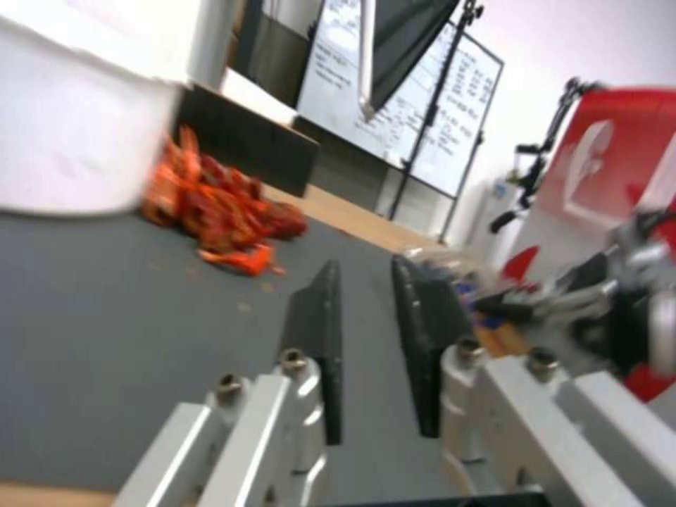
Relative to the camera, the point at (x=84, y=303) sits at a depth of 0.184 m.
The point at (x=359, y=300) is at a depth of 0.350 m.
The point at (x=63, y=89) has a depth from the camera of 0.193 m.
The distance from the camera to the point at (x=58, y=201) is 0.223 m.
The point at (x=60, y=214) appears at a camera distance of 0.229 m.
Between the point at (x=265, y=236) and the point at (x=510, y=141), the nearer to the camera turns out to be the point at (x=265, y=236).
A string stretched from the point at (x=58, y=201) to the point at (x=359, y=300) would measure 0.250 m.
